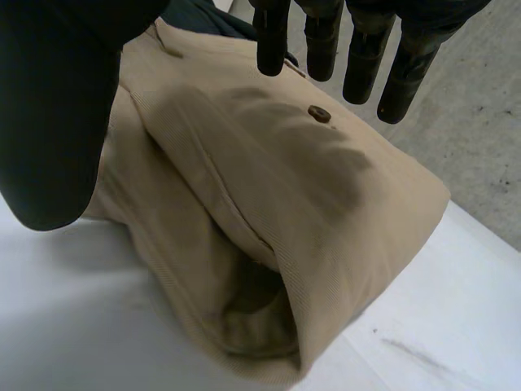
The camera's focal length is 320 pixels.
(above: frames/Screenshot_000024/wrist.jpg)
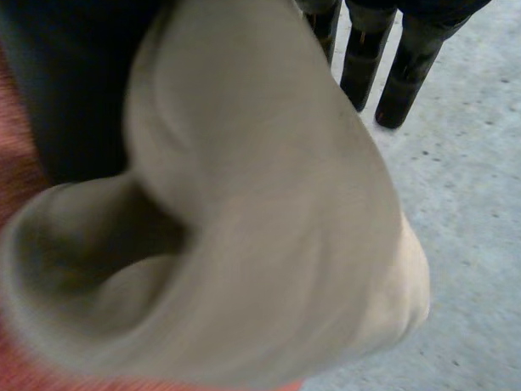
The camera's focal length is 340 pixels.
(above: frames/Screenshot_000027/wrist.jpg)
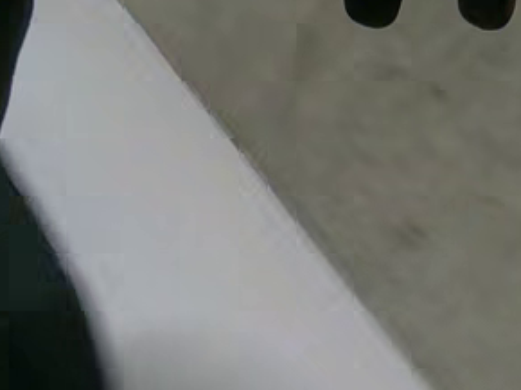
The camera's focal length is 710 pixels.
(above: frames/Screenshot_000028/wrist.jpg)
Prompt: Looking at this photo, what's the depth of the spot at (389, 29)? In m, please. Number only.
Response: 0.607

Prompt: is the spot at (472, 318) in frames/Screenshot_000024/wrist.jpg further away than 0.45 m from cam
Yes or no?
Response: No

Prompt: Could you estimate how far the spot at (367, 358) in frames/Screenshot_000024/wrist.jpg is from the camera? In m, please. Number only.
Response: 0.142

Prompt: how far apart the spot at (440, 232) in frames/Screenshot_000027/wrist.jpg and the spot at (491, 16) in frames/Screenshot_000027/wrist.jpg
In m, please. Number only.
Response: 0.365

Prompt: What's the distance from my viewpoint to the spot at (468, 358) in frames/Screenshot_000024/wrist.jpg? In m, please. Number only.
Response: 0.185

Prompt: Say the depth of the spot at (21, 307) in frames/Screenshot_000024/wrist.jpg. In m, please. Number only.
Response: 0.099

